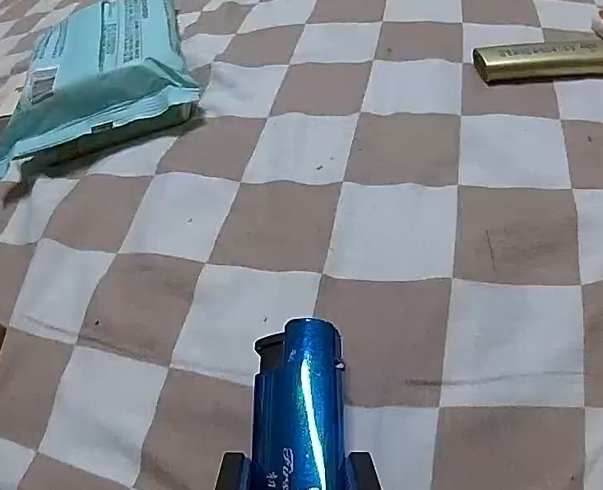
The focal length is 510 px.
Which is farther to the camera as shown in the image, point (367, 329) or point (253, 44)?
point (253, 44)

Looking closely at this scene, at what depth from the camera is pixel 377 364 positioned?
13.1cm

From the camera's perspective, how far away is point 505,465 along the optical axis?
107 mm

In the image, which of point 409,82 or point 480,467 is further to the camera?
point 409,82

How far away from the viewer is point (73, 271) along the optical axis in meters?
0.177

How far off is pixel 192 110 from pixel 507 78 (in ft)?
0.447

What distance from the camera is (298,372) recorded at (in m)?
0.117

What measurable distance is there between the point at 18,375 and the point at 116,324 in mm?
42

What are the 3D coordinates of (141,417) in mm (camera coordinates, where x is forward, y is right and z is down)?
(133, -46, 48)

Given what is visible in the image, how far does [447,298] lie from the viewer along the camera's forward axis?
0.139 metres

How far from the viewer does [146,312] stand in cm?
15.7

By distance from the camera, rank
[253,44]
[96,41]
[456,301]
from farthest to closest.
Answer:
1. [253,44]
2. [96,41]
3. [456,301]

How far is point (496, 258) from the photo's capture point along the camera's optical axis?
0.143 metres

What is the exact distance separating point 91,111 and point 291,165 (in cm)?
9.8

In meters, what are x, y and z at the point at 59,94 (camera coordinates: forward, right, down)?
(0.205, -0.107, -0.072)

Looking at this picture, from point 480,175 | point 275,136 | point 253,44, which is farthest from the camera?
point 253,44

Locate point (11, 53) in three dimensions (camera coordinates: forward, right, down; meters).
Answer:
(0.353, -0.235, -0.171)

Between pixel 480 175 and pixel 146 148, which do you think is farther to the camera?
pixel 146 148

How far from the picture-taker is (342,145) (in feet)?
0.610

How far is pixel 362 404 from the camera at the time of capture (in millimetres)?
124

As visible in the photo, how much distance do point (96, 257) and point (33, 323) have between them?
3.4 cm

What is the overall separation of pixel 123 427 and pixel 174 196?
0.090m

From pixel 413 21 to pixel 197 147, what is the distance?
0.124 m
